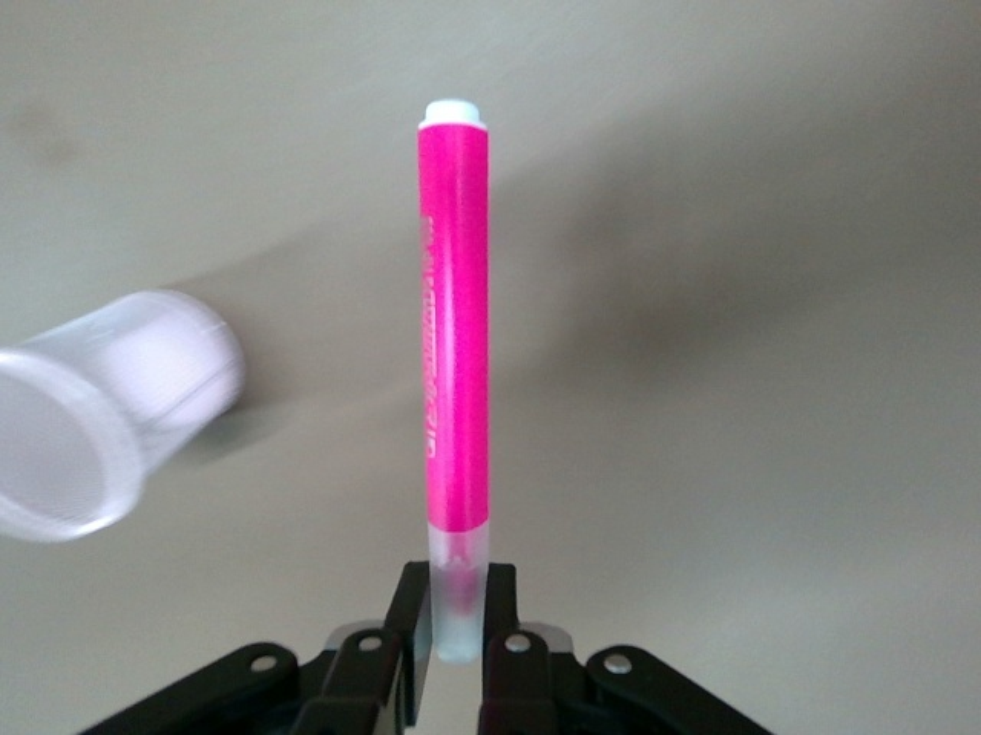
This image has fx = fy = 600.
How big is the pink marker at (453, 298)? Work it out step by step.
Physical size ≈ 13.3 cm
Opposite edges: (453, 100), (453, 662)
Size in the image = 662 - 100 = 562 px
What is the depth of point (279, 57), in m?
0.251
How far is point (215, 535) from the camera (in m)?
0.380
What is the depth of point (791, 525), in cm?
33.1
